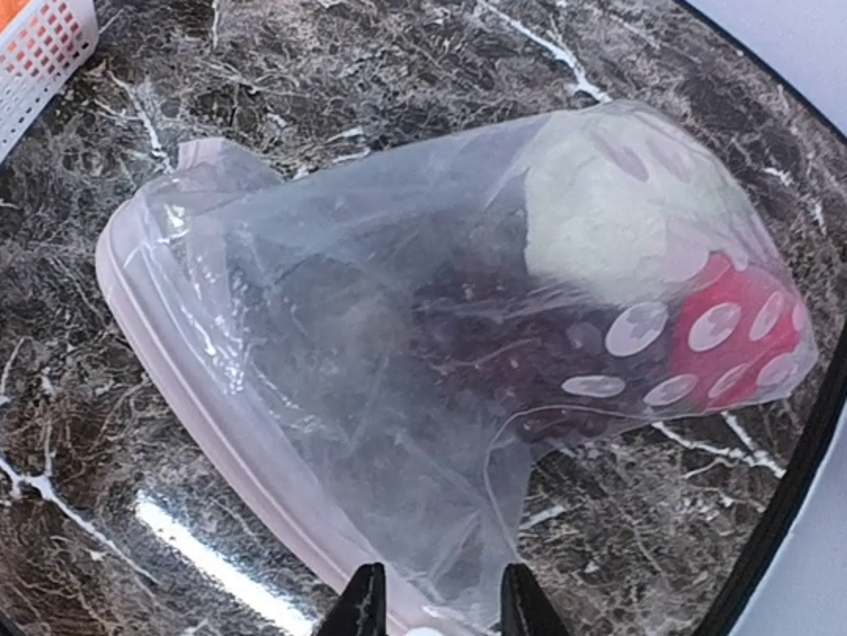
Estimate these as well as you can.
fingertips to the basket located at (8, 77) along approach axis	223 millimeters.
lateral move to align with the basket	281 millimeters to the left.
Camera frame vertical offset sign from the tool axis for the basket	Up.
